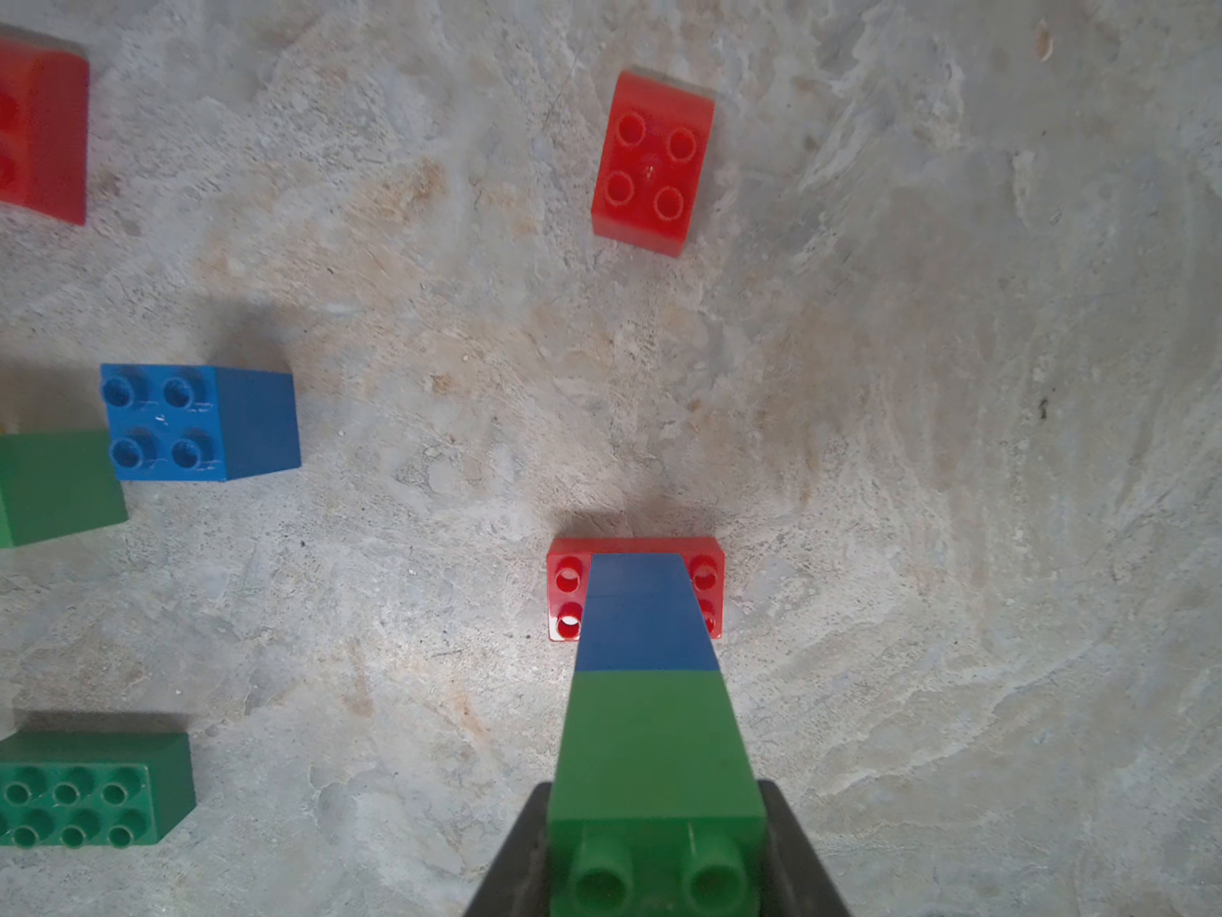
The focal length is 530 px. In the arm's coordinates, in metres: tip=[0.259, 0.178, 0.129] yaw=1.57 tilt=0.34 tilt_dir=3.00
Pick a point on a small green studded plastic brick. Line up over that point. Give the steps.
Small green studded plastic brick: pixel (656, 756)
Going straight down, the gripper lands at: (660, 797)
Error right in the image ≈ -0.001 m
Error up in the image ≈ 0.012 m
Image right, in the arm's axes = (cos(yaw), sin(yaw)) = (cos(1.57), sin(1.57)) = (0.001, 1.000)
Image up, in the arm's axes = (-sin(yaw), cos(yaw)) = (-1.000, 0.001)
Move = error right * image right + error up * image up = -0.001 * (0.001, 1.000) + 0.012 * (-1.000, 0.001) = (-0.012, -0.001) m
Goal = tip + move = (0.259, 0.178) + (-0.012, -0.001) = (0.247, 0.177) m
Distance to move = sqrt((-0.012)^2 + (-0.001)^2) = 0.012 m
Lined up to begin with (within 0.02 m)? 0.012 < 0.02, so yes
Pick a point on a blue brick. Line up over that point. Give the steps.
Blue brick: pixel (643, 624)
Going straight down, the gripper lands at: (660, 797)
Error right in the image ≈ -0.003 m
Error up in the image ≈ 0.015 m
Image right, in the arm's axes = (cos(yaw), sin(yaw)) = (cos(1.57), sin(1.57)) = (0.001, 1.000)
Image up, in the arm's axes = (-sin(yaw), cos(yaw)) = (-1.000, 0.001)
Move = error right * image right + error up * image up = -0.003 * (0.001, 1.000) + 0.015 * (-1.000, 0.001) = (-0.015, -0.003) m
Goal = tip + move = (0.259, 0.178) + (-0.015, -0.003) = (0.244, 0.175) m
Distance to move = sqrt((-0.015)^2 + (-0.003)^2) = 0.015 m
Lined up to begin with (within 0.02 m)? 0.015 < 0.02, so yes
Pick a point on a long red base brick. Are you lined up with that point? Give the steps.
Long red base brick: pixel (567, 591)
Going straight down, the gripper lands at: (660, 797)
Error right in the image ≈ -0.029 m
Error up in the image ≈ 0.005 m
Image right, in the arm's axes = (cos(yaw), sin(yaw)) = (cos(1.57), sin(1.57)) = (0.001, 1.000)
Image up, in the arm's axes = (-sin(yaw), cos(yaw)) = (-1.000, 0.001)
Move = error right * image right + error up * image up = -0.029 * (0.001, 1.000) + 0.005 * (-1.000, 0.001) = (-0.005, -0.029) m
Goal = tip + move = (0.259, 0.178) + (-0.005, -0.029) = (0.254, 0.149) m
Distance to move = sqrt((-0.005)^2 + (-0.029)^2) = 0.029 m
Lined up (within 0.02 m)? 0.029 >= 0.02, so no
